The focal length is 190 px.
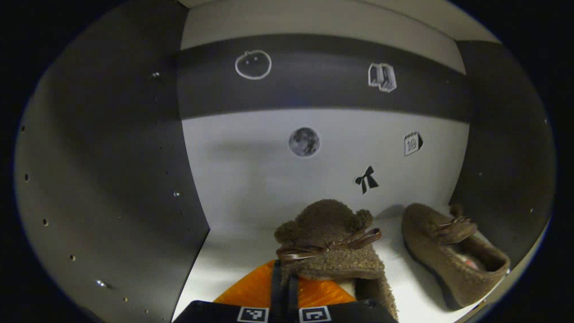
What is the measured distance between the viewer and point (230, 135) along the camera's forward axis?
22.1 centimetres

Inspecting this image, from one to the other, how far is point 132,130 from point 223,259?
21.4 centimetres

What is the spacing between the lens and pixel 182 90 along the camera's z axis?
0.195 m

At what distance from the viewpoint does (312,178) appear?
0.245 m

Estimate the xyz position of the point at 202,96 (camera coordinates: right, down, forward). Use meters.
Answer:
(-0.107, -0.096, 0.201)

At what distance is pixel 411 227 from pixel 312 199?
15.4 cm

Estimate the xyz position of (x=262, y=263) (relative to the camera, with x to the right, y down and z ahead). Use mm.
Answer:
(-33, 151, 204)

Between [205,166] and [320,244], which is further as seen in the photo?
[205,166]

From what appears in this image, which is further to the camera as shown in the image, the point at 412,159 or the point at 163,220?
the point at 412,159

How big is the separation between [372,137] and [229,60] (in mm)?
216

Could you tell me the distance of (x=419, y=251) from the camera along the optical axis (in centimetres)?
16.1

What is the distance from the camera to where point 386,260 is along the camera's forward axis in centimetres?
18.8

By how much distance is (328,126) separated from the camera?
0.721 feet

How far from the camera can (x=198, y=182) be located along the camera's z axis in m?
0.239

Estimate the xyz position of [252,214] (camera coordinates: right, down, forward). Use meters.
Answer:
(-0.054, 0.092, 0.262)

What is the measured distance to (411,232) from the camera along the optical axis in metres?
0.188

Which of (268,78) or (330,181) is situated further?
(330,181)

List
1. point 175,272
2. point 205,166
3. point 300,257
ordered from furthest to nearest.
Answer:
point 205,166 > point 175,272 > point 300,257

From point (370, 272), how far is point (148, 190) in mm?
206

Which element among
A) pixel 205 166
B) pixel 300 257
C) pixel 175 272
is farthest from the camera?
pixel 205 166

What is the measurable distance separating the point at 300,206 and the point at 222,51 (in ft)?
0.884

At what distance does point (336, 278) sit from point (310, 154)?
6.70 inches

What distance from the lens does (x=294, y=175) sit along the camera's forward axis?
0.243 meters
